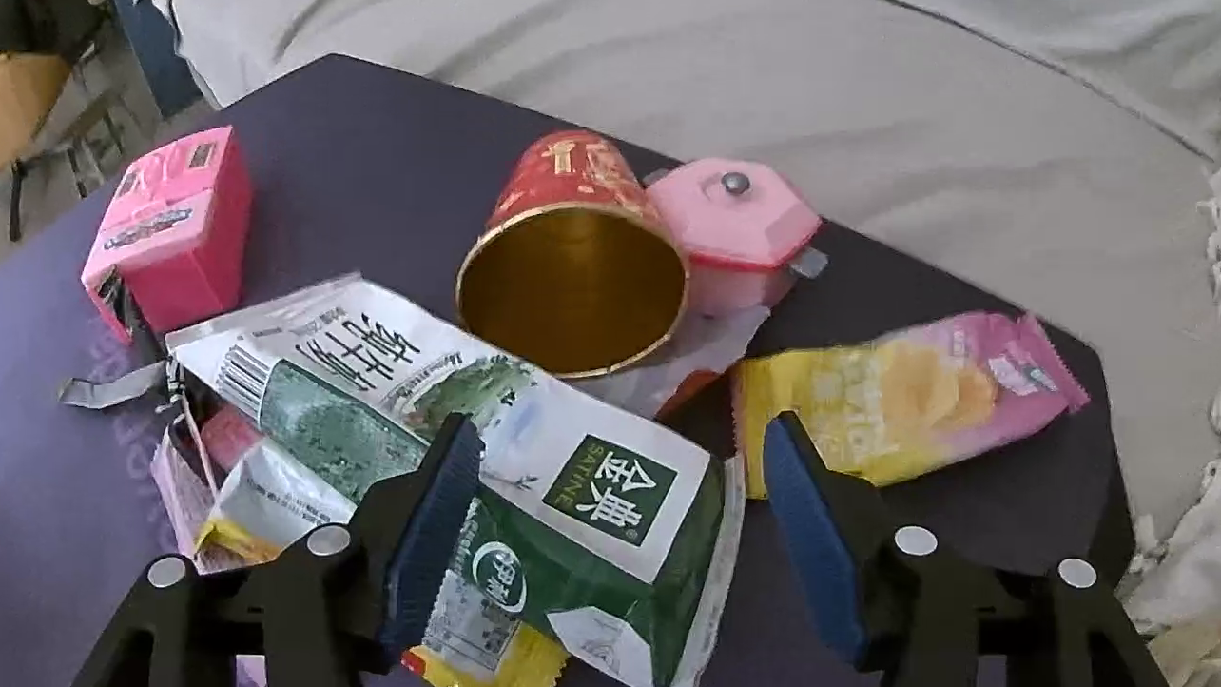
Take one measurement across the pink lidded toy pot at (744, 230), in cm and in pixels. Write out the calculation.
Real size ≈ 6.3 cm
Edge pixels: (714, 158), (771, 304)
Size in pixels = √((771 − 714)² + (304 − 158)²) = 157 px
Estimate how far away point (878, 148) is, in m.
0.368
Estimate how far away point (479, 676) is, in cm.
12.0
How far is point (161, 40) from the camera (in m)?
1.346
